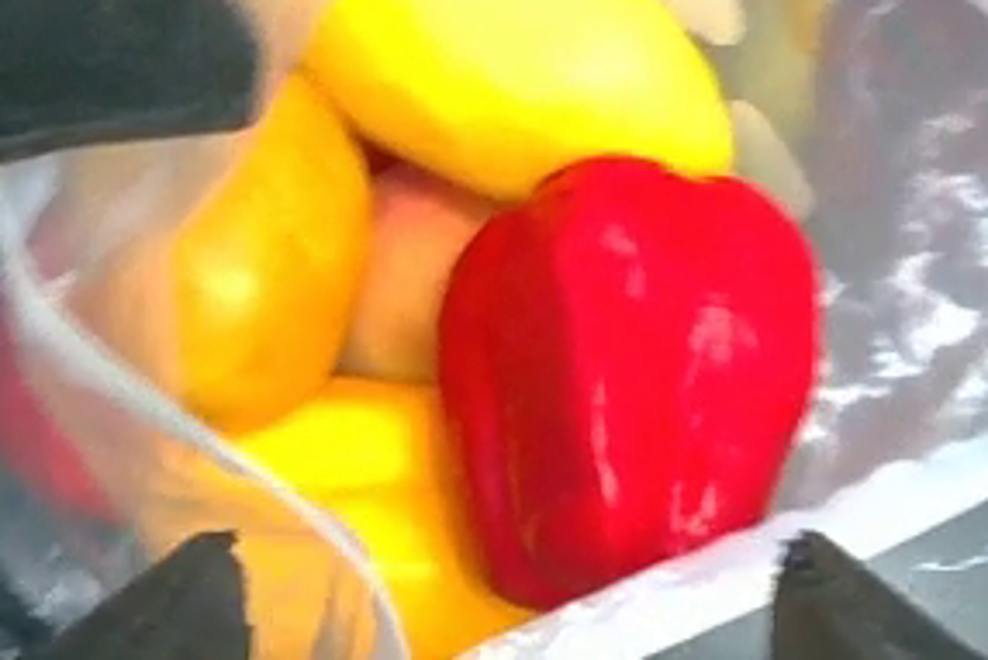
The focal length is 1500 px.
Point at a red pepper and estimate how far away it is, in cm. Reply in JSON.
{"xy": [627, 305], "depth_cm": 27.6}
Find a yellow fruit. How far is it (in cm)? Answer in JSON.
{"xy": [506, 63], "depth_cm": 30.2}
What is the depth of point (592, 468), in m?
0.27
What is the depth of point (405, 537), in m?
0.30
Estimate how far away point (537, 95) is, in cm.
30.3
